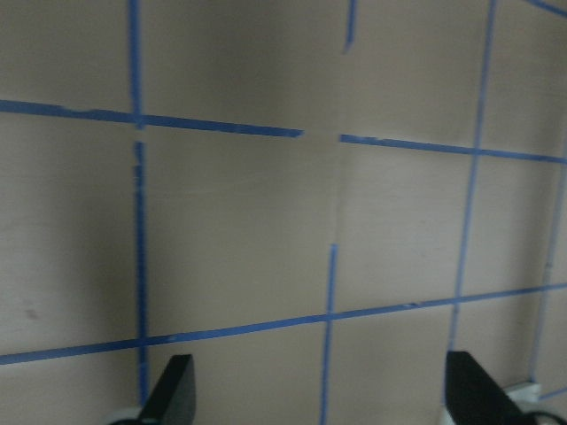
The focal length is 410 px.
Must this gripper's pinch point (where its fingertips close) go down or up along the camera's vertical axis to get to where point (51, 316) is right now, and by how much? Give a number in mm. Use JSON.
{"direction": "down", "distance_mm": 43}

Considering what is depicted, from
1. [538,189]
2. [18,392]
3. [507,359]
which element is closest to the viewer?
[18,392]

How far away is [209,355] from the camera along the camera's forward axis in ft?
1.63

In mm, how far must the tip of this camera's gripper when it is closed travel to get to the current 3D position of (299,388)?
454

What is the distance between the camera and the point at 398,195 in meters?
0.59

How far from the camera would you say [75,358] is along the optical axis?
42.1cm

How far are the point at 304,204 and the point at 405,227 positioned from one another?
0.609ft

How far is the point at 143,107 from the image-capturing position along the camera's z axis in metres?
0.41

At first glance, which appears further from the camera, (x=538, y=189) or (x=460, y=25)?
(x=538, y=189)

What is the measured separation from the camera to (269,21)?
45.2 cm

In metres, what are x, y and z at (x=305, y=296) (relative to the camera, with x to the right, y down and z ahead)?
(0.026, 0.110, 0.548)

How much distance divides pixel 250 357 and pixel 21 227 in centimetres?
30.0

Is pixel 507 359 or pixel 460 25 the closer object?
pixel 460 25

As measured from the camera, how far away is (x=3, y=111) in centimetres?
35.1

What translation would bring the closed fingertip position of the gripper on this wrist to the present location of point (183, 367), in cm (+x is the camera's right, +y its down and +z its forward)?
(-4.6, -0.8, -2.6)

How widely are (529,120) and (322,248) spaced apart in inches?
18.10

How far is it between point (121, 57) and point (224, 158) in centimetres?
14.0

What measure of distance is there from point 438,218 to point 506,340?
0.35 meters

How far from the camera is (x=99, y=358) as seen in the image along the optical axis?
0.43m

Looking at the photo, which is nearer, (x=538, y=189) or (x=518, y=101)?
(x=518, y=101)

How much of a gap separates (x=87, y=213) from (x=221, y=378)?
0.26 metres

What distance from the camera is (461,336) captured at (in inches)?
28.87

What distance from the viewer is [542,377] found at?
901mm

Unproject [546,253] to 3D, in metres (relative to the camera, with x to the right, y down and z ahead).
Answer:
(0.521, 0.079, 0.822)

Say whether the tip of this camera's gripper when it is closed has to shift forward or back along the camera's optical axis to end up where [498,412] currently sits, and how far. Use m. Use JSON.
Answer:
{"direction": "back", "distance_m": 0.050}

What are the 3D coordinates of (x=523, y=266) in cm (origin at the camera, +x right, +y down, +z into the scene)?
(45.7, 10.0, 79.0)

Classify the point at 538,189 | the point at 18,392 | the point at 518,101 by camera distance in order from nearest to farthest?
1. the point at 18,392
2. the point at 518,101
3. the point at 538,189
